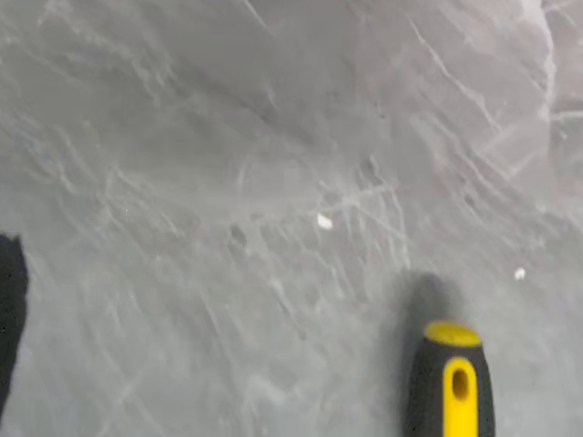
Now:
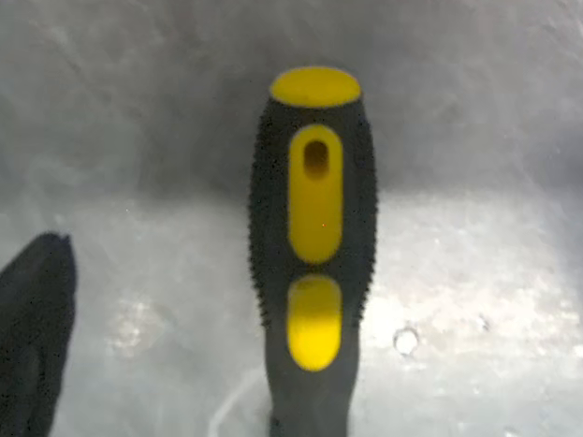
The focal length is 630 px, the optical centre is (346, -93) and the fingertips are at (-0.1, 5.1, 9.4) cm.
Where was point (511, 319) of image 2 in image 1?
out of view
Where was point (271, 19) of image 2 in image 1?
[414, 286]
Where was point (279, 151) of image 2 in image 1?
[435, 375]
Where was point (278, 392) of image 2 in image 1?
out of view
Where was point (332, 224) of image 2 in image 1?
[471, 436]
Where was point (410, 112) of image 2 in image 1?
[505, 366]
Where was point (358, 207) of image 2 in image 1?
[486, 425]
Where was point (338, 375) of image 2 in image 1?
out of view
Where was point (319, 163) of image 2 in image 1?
[462, 387]
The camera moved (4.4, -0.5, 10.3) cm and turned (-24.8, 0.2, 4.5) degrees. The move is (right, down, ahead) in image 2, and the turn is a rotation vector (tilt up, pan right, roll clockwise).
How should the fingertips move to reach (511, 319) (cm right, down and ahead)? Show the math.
Match in image 1: out of view, so can't triangulate
Estimated depth ≈ 13.6 cm
Right of the camera ≈ 3.6 cm
Down from the camera ≈ 8.3 cm
Offset = (right, down, depth) - fingertips = (3.6, 8.3, 13.6) - (-0.1, 5.1, 9.4) = (3.7, 3.2, 4.2) cm
Is that point where the fingertips would close? no
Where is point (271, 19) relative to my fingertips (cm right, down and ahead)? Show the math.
Match in image 1: (414, 286)
Lens distortion: small
Without the rotation = (414, 286) rotated by (24.8, -0.2, -4.5) degrees = (418, -29)
Shift in x = 418 - 271 = 147 px
Pixels from centre = 418 - 346 = 72 px
Depth = (focal length * move right - pixels from centre * move ahead) / shift = (630 * 4.4 - 72 * 10.3) / 147 = (2772 - 741.6) / 147 = 2030.4 / 147 = 13.8 cm
Right of the camera ≈ -1.6 cm
Down from the camera ≈ 2.3 cm
Offset = (right, down, depth) - fingertips = (-1.6, 2.3, 13.8) - (-0.1, 5.1, 9.4) = (-1.5, -2.8, 4.4) cm
Is that point where the fingertips would close? no
